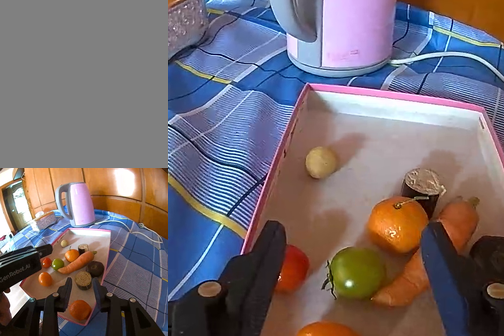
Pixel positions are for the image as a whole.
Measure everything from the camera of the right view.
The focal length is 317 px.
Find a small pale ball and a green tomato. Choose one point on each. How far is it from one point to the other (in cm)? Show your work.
Small pale ball: pixel (322, 162), depth ≈ 24.6 cm
Green tomato: pixel (358, 272), depth ≈ 17.0 cm
Gap in the image plane ≈ 6.5 cm
Depth gap = 24.6 − 17.0 = 7.6 cm
Straight-line distance = √(gap in the image plane² + depth gap²) = √(6.5² + 7.6²) = 10.0 cm
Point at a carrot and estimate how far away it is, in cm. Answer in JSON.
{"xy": [460, 217], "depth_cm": 20.5}
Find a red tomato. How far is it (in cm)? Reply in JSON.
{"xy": [293, 267], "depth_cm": 17.5}
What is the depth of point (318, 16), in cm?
32.8
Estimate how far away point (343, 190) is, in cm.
25.1
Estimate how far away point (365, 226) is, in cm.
22.6
